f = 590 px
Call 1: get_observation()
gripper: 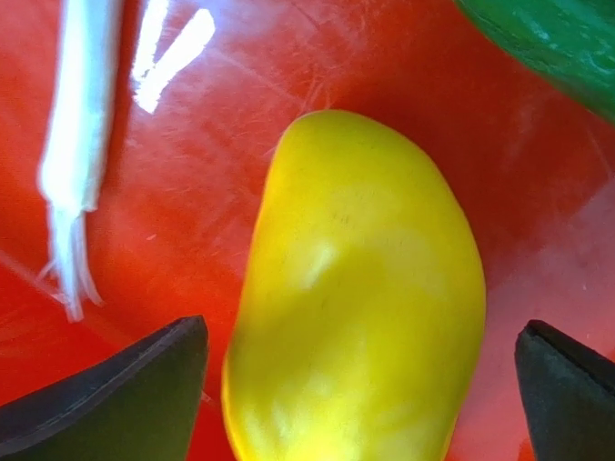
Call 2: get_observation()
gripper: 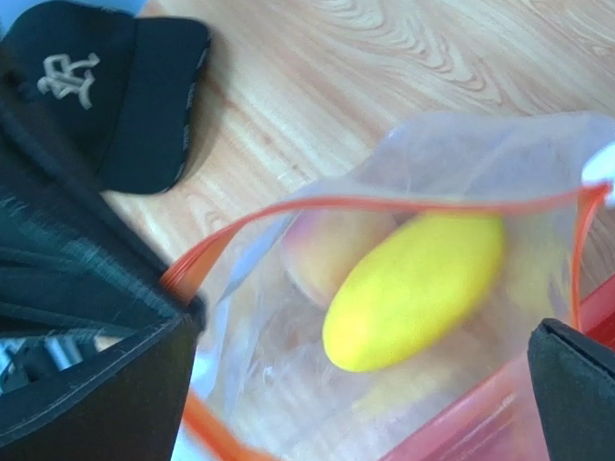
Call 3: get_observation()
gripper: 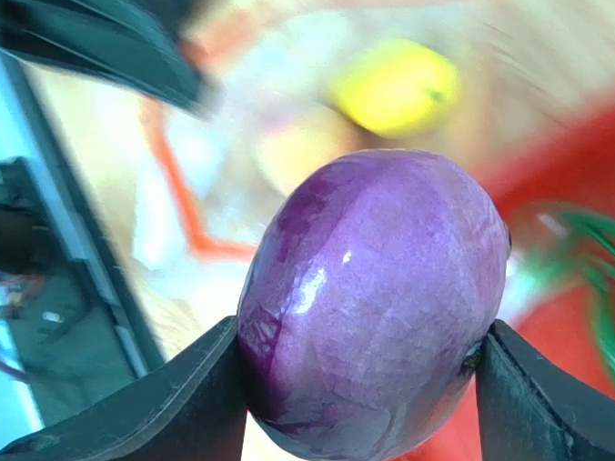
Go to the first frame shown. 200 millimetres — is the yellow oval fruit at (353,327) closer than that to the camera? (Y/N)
Y
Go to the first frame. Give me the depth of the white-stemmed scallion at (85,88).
~152 millimetres
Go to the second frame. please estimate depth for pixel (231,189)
~497 millimetres
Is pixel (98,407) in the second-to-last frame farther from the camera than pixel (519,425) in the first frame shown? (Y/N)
N
